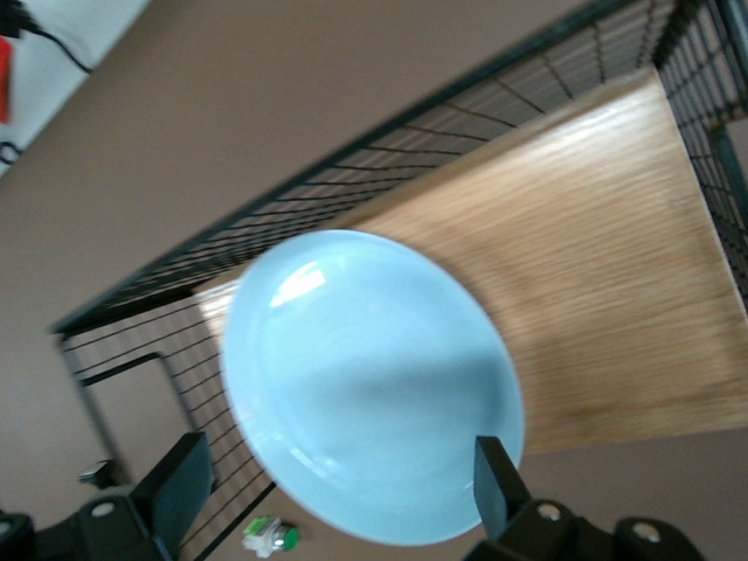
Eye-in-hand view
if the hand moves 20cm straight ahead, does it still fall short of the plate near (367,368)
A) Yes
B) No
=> B)
